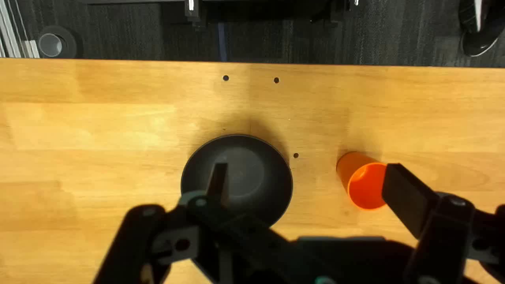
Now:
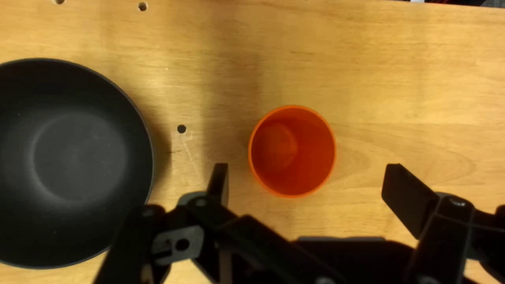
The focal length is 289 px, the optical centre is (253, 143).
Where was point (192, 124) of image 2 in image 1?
[302, 153]
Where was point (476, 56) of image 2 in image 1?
out of view
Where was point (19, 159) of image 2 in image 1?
[206, 174]
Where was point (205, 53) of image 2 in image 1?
[314, 108]
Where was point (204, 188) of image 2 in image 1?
[307, 190]
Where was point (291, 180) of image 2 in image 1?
[364, 192]
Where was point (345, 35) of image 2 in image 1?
[410, 94]
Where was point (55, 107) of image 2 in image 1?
[225, 145]
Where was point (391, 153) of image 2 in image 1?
[430, 170]
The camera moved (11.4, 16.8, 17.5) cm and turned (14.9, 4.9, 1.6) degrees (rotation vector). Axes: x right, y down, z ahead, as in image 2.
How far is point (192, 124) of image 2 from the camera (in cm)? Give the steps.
In image 1: (302, 153)
Lens distortion: small
With the camera's turn undone = (302, 153) rotated by (-14.9, -4.9, -1.6) degrees = (280, 229)
Parallax in y = 229 − 124 = 105 px
Pixels from centre = 229 − 143 = 86 px
Depth = (focal length × move down − pixels from centre × move ahead) / parallax = (289 × 16.8 − 86 × 17.5) / 105 = (4855.2 − 1505) / 105 = 3350.2 / 105 = 31.9 cm
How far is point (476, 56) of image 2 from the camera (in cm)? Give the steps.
In image 1: out of view, so can't triangulate
Estimated depth ≈ 36.2 cm
